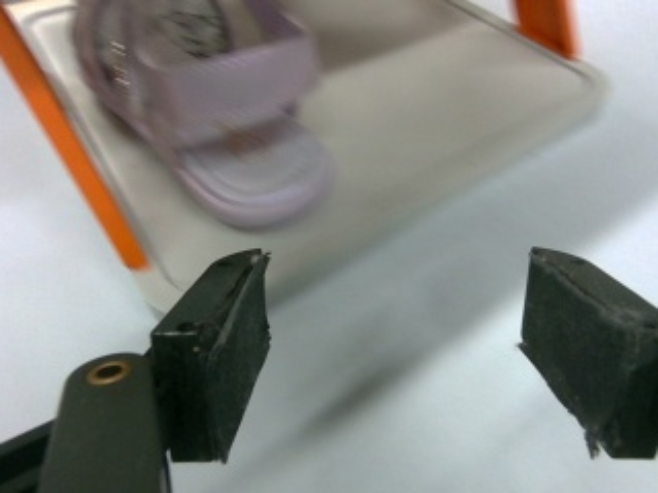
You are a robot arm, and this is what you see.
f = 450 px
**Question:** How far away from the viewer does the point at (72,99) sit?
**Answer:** Approximately 22.7 centimetres.

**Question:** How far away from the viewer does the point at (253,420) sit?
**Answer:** Approximately 13.5 centimetres.

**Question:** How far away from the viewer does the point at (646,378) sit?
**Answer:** Approximately 6.4 centimetres.

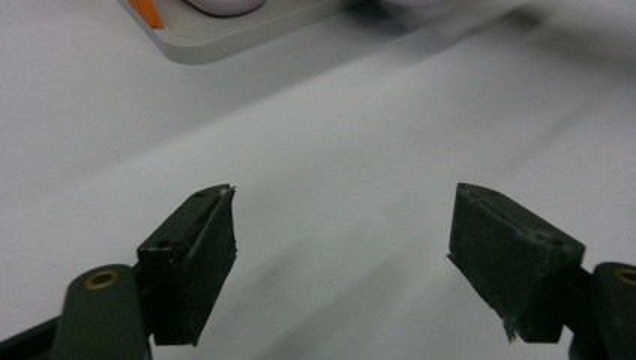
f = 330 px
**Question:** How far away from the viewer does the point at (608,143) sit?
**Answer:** Approximately 17.1 centimetres.

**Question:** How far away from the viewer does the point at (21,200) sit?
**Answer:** Approximately 13.5 centimetres.

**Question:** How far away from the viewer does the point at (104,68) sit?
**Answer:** Approximately 18.9 centimetres.

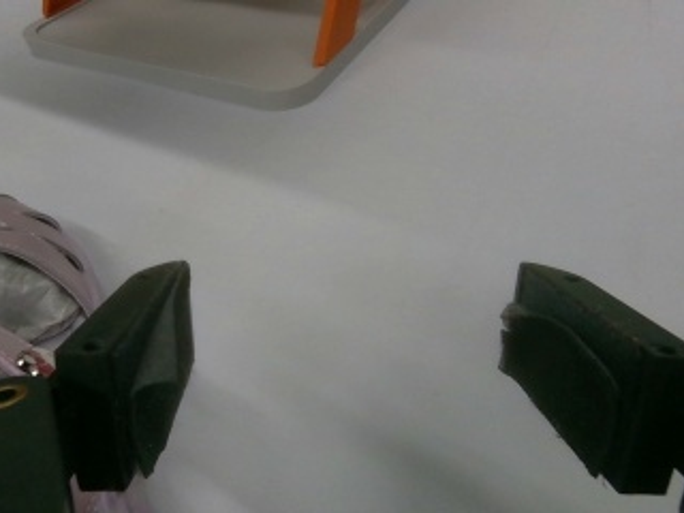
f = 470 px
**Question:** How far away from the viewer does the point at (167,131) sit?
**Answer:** Approximately 24.7 centimetres.

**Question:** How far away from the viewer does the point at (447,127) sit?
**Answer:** Approximately 23.7 centimetres.

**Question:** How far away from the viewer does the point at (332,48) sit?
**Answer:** Approximately 26.0 centimetres.

